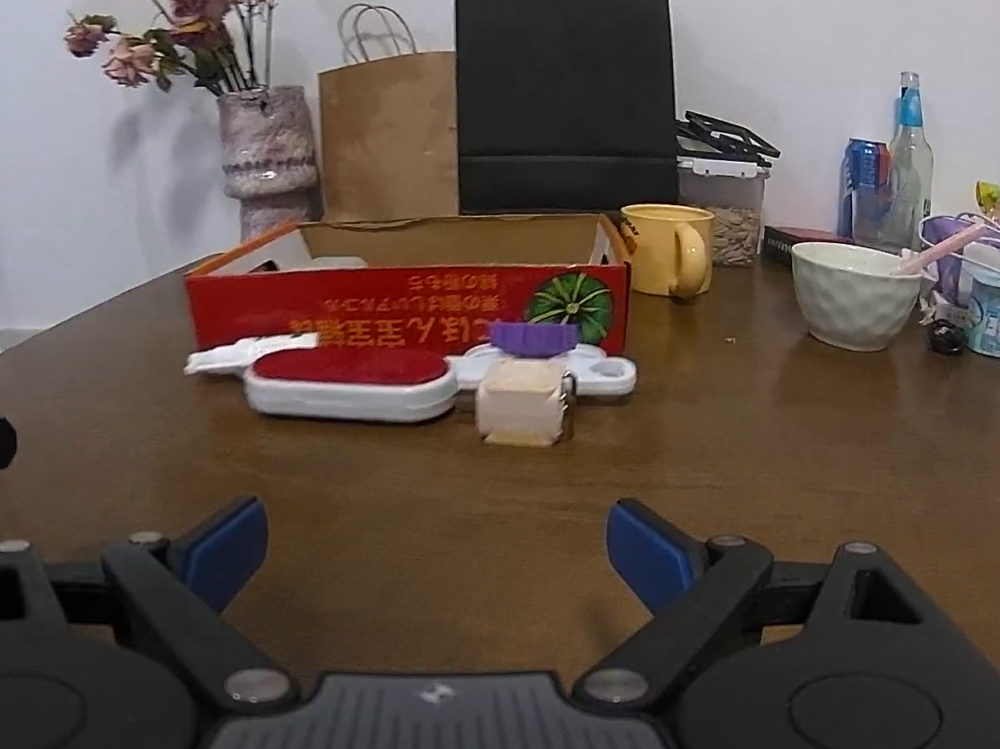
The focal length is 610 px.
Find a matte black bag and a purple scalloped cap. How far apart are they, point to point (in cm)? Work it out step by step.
Matte black bag: at (566, 98), depth ≈ 63.6 cm
Purple scalloped cap: at (533, 338), depth ≈ 37.0 cm
Gap in the image plane ≈ 29.4 cm
Depth gap = 63.6 − 37.0 = 26.6 cm
Straight-line distance = √(gap in the image plane² + depth gap²) = √(29.4² + 26.6²) = 39.6 cm
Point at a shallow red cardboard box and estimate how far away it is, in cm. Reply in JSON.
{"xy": [406, 308], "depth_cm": 42.1}
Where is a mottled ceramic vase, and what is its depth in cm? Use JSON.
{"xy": [266, 164], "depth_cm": 75.6}
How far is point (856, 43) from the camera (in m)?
0.59
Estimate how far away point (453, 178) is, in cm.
73.3
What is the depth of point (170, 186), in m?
0.94
